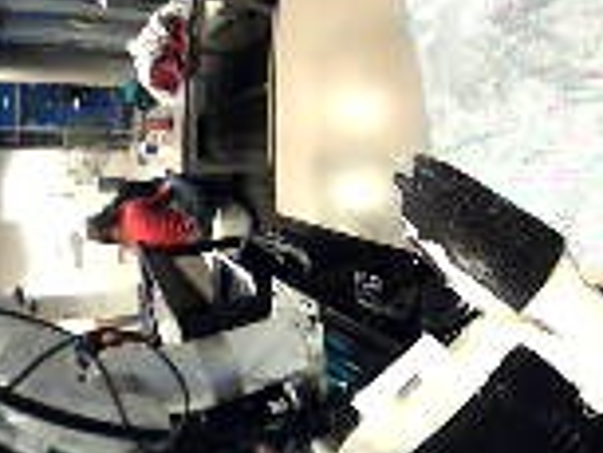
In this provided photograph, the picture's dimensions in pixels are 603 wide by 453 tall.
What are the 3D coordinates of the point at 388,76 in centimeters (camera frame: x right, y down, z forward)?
(10.9, -19.0, 33.9)

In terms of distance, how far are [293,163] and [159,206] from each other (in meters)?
1.741

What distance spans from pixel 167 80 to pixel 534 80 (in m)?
1.598

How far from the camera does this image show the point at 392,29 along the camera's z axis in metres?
0.316

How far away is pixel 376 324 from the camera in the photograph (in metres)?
0.382

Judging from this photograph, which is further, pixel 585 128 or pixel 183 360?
pixel 183 360

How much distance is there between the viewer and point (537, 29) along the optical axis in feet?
0.522

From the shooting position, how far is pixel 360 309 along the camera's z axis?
0.432 m

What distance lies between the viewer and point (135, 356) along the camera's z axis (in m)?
0.366

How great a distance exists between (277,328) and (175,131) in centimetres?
131.7

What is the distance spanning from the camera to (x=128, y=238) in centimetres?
195.8

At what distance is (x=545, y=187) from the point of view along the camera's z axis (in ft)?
0.695

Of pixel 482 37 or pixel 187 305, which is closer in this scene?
pixel 482 37

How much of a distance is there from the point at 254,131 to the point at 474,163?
5.867ft

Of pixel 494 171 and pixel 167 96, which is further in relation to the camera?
pixel 167 96

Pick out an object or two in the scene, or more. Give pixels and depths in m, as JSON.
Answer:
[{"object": "cloth", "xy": [577, 49], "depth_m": 0.142}]

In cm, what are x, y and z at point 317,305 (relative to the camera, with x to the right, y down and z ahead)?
(2.1, 11.7, 45.0)

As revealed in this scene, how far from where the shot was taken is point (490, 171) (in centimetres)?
25.4
